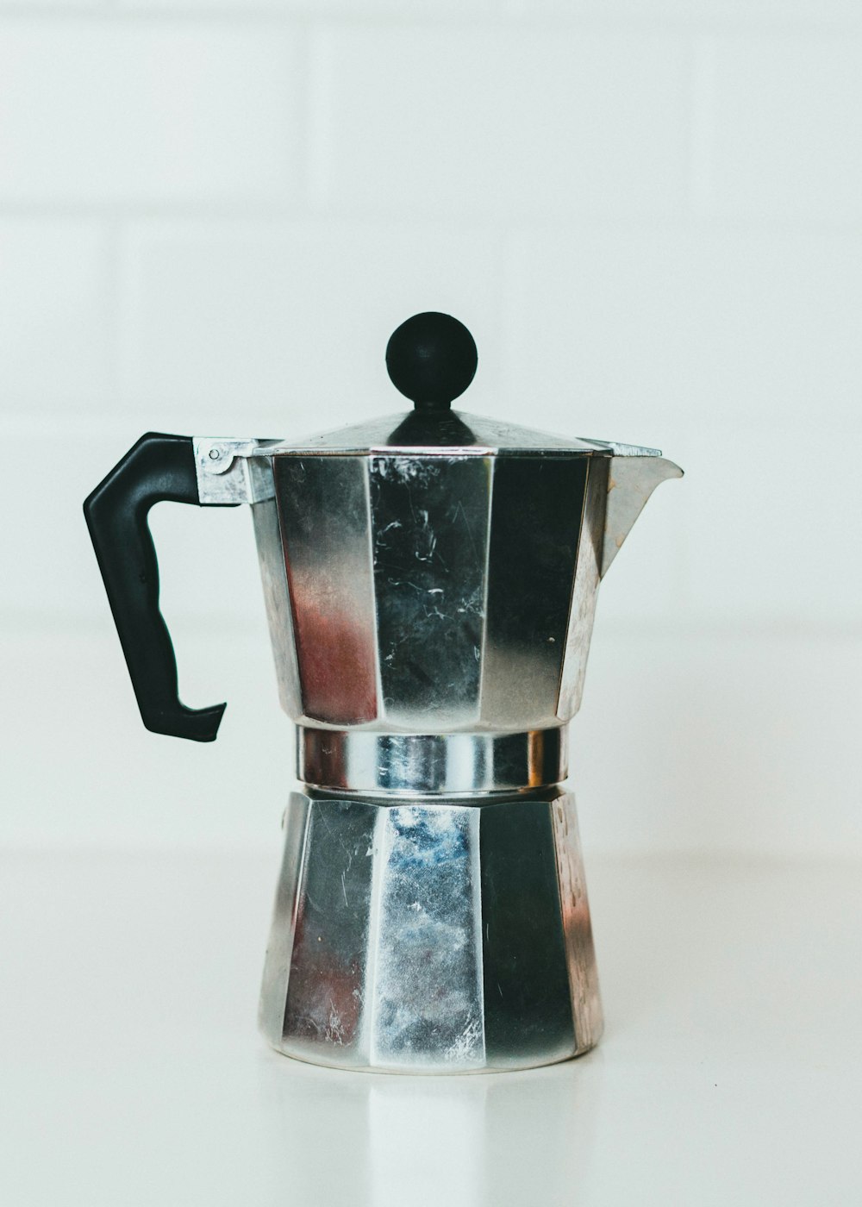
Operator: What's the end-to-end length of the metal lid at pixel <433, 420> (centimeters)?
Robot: 10.7 cm
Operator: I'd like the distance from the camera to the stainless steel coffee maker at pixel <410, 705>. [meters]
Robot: 0.594 m
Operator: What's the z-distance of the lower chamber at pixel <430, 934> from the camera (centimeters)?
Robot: 59.7 cm
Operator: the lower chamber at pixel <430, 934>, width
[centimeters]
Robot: 8.8 cm
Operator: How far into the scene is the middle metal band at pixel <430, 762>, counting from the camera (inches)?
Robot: 23.6 in
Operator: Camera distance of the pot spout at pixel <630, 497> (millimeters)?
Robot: 622 mm
